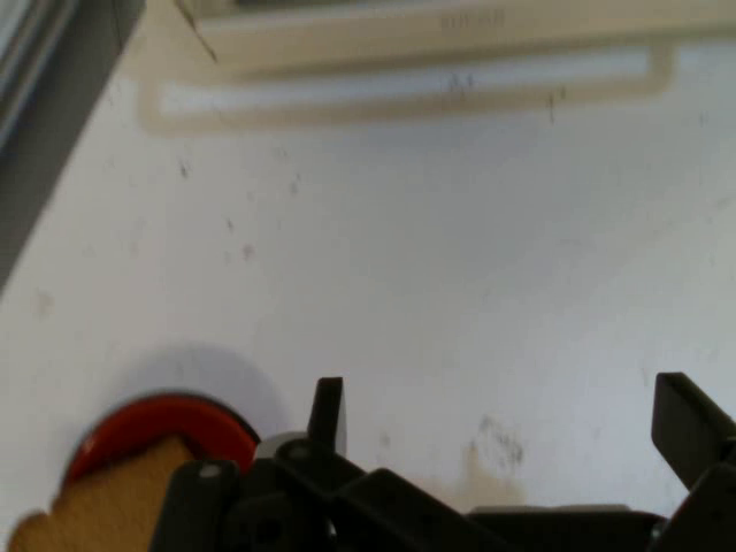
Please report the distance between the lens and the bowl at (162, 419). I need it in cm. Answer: 48.4cm
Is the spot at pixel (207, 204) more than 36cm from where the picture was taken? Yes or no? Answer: yes
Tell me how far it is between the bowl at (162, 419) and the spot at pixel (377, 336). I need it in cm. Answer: 16.0cm
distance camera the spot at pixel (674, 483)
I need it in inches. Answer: 17.5in
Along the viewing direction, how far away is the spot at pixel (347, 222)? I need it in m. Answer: 0.530m
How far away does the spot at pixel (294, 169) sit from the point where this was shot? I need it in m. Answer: 0.549m
